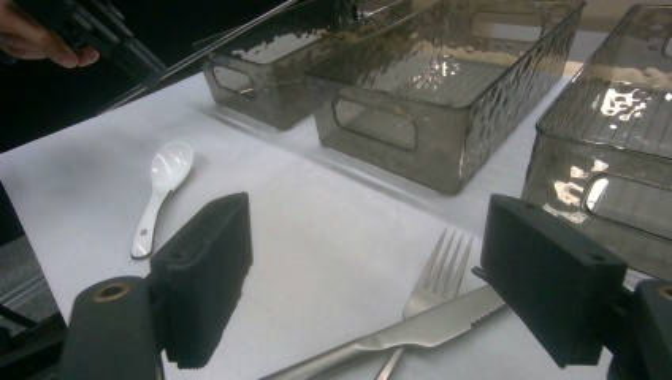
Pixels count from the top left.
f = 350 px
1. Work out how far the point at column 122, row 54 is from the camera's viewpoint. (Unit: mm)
Approximately 316 millimetres.
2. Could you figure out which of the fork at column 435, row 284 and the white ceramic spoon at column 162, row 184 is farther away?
The white ceramic spoon is the farther one.
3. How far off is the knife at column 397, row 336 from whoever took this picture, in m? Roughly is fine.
0.19 metres.
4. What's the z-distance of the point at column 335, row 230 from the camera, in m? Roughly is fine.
About 0.26 metres.
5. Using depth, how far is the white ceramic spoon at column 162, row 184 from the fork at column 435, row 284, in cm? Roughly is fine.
Around 26 centimetres, point to point.
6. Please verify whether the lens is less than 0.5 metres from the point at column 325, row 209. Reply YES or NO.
YES
